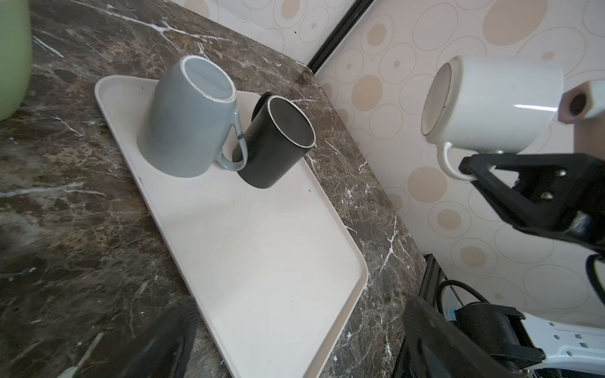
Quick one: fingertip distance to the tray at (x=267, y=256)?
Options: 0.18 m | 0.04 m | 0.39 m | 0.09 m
0.18 m
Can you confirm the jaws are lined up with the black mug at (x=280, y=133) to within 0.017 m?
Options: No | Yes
No
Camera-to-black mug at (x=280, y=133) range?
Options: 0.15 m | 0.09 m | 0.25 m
0.25 m
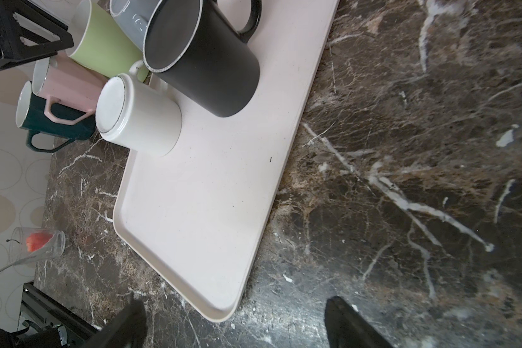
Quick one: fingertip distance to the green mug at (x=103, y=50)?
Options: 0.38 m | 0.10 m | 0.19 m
0.38 m
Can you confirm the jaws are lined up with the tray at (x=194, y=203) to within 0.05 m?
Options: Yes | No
No
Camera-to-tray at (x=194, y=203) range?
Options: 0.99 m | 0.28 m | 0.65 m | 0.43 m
0.28 m
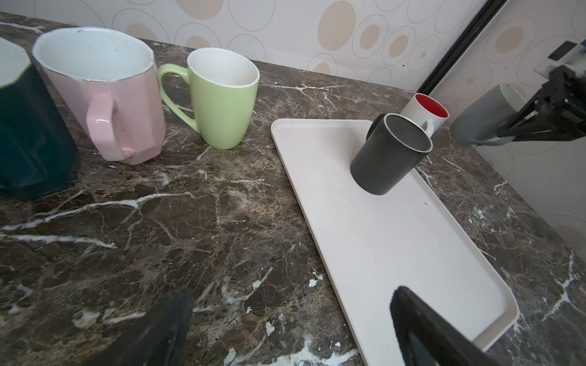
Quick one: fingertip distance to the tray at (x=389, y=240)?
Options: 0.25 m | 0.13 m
0.25 m
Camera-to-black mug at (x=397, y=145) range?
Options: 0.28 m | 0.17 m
0.28 m
